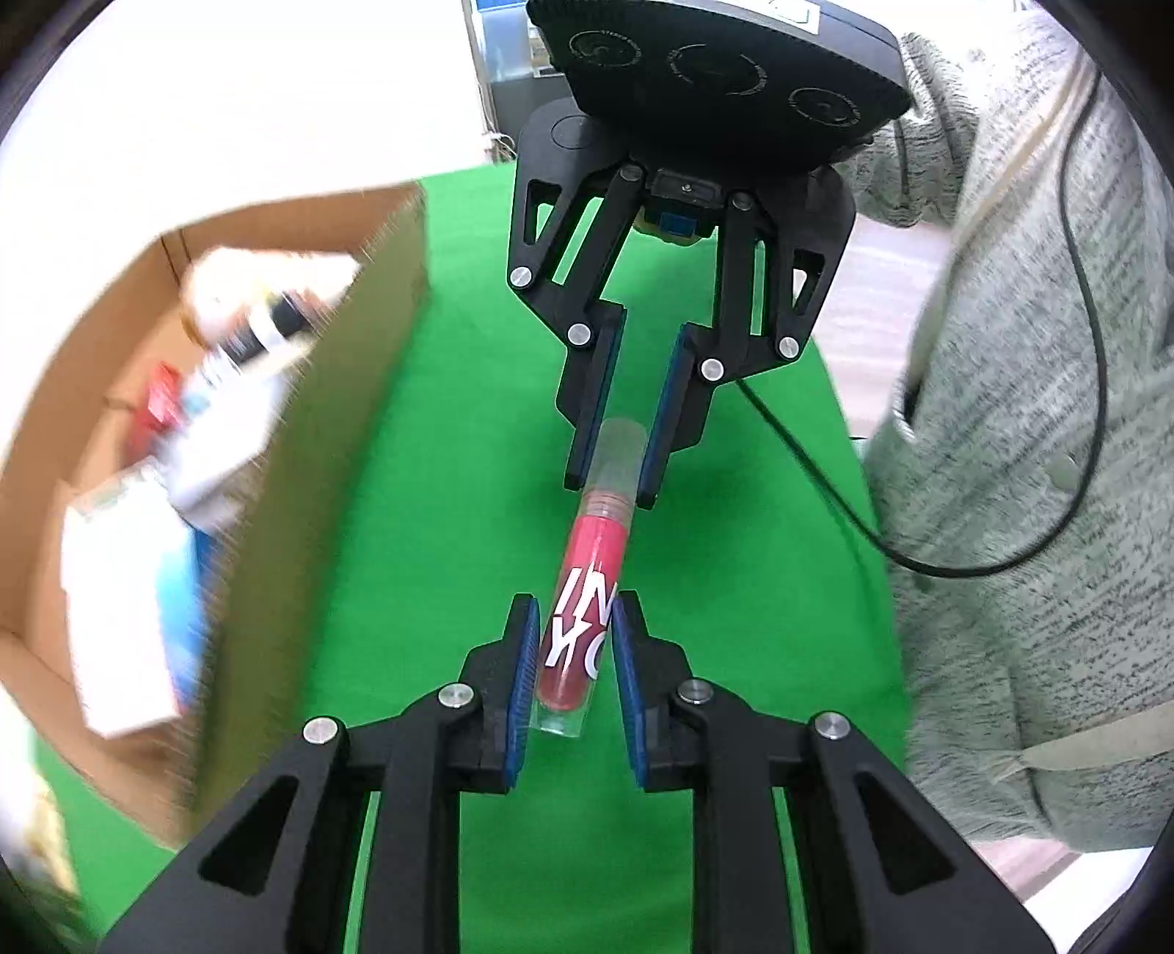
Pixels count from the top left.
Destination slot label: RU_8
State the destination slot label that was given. RU_8
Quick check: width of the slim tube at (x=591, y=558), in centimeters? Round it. 2 centimetres
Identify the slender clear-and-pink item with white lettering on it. It is a small tube that looks like a lip gloss.
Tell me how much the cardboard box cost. Can't tell from the photo.
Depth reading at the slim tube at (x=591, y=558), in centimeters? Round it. 14 centimetres
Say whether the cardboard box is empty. No, it isn't.
